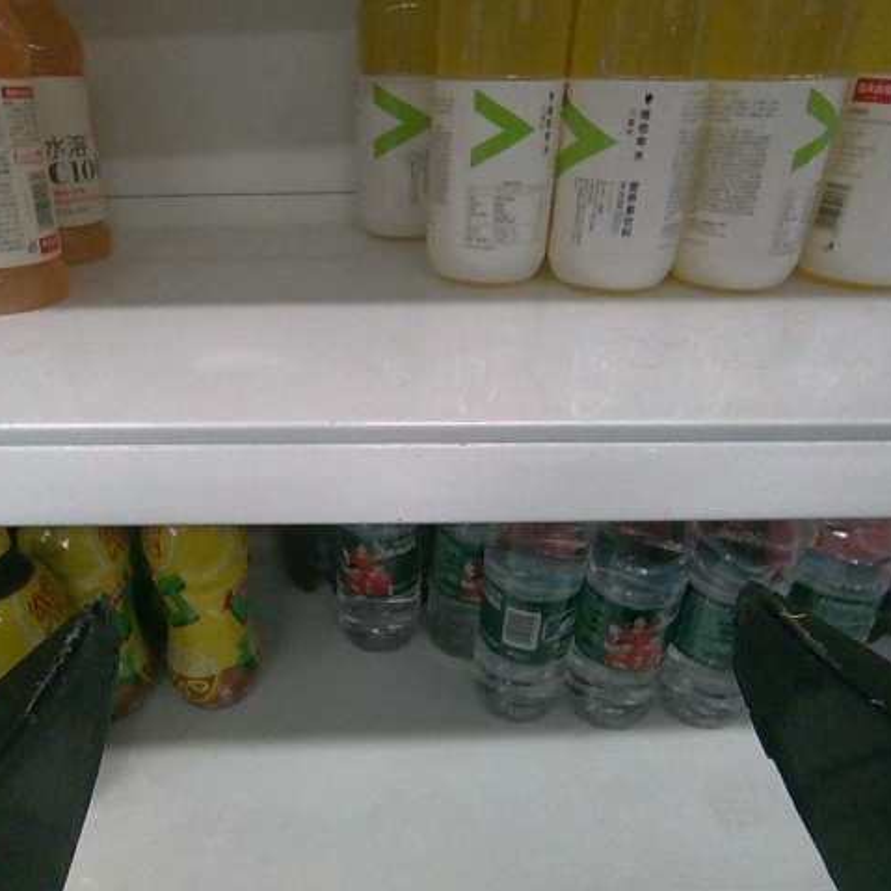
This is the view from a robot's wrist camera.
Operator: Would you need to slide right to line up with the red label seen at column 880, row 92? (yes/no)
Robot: yes
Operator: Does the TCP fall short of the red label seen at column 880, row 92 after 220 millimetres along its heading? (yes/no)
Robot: yes
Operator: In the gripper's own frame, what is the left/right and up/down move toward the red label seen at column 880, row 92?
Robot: right 240 millimetres and up 45 millimetres
